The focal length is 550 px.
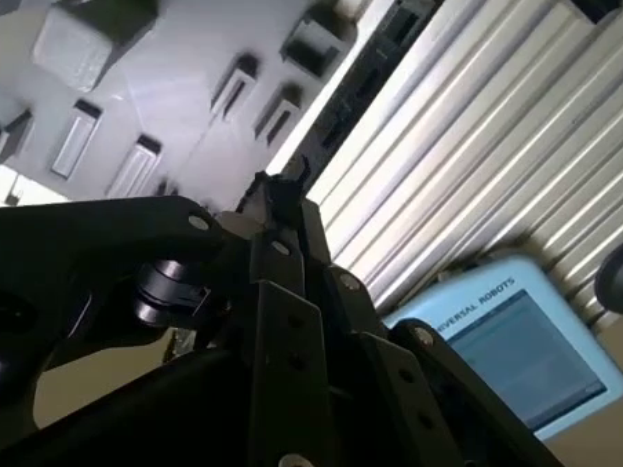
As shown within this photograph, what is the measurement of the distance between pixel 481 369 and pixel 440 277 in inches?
3.91

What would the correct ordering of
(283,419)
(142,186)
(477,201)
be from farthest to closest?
1. (477,201)
2. (142,186)
3. (283,419)

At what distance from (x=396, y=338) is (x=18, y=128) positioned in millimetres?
330

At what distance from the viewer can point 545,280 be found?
442 millimetres

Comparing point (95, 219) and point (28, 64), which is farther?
point (28, 64)

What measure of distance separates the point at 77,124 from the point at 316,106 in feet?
0.542

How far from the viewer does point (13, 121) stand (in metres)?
0.345

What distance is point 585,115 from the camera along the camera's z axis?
0.408 metres

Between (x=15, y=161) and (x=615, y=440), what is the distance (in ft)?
6.689

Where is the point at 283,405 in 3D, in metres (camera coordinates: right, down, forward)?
(-0.004, 0.023, 0.072)

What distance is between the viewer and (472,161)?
0.421 m

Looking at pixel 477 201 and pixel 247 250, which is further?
pixel 477 201

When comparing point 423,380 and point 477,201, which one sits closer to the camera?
point 423,380

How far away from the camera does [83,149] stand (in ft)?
1.236

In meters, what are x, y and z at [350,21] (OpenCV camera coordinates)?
(0.025, -0.139, 0.361)

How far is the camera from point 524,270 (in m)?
0.433

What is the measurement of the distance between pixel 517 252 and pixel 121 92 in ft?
1.044

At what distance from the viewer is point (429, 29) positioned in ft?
1.209

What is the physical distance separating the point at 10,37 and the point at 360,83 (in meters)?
0.292

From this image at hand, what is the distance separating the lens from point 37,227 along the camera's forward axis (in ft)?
0.271

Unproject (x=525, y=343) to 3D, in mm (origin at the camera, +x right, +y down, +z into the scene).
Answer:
(180, 93, 474)

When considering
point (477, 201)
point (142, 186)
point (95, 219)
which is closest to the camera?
point (95, 219)

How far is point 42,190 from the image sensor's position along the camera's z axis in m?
0.398
